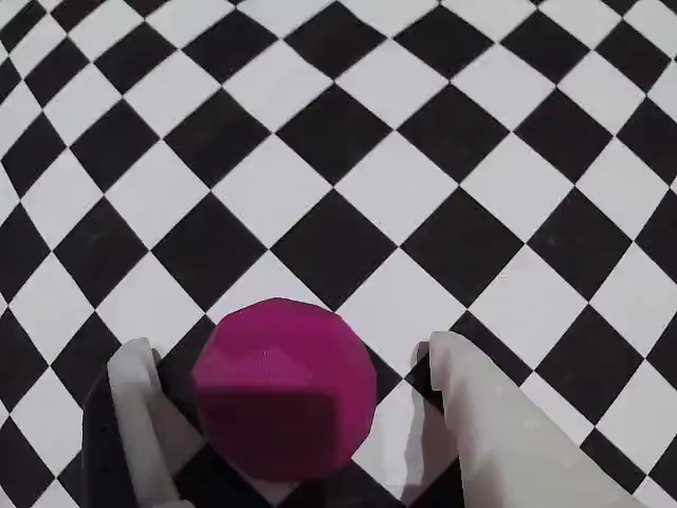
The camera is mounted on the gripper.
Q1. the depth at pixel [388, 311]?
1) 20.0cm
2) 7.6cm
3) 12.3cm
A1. 3

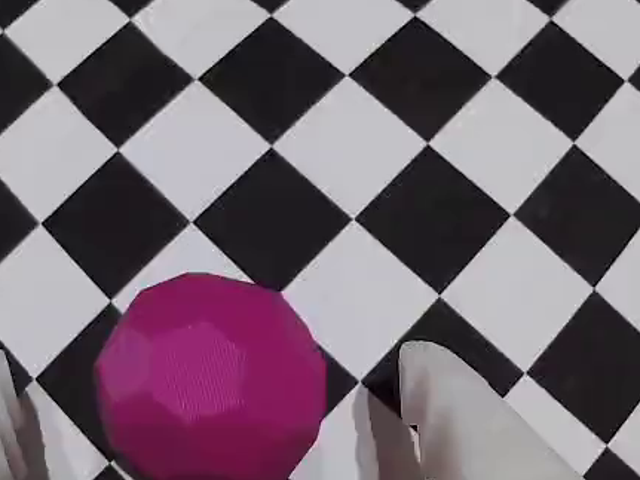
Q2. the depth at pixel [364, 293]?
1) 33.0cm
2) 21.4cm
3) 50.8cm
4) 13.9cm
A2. 4

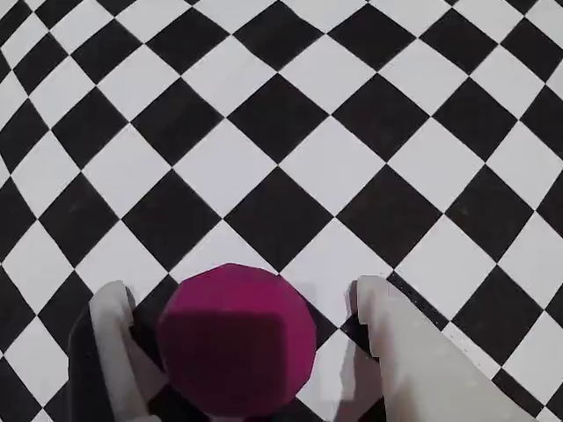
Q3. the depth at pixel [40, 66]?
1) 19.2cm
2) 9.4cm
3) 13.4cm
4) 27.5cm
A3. 3

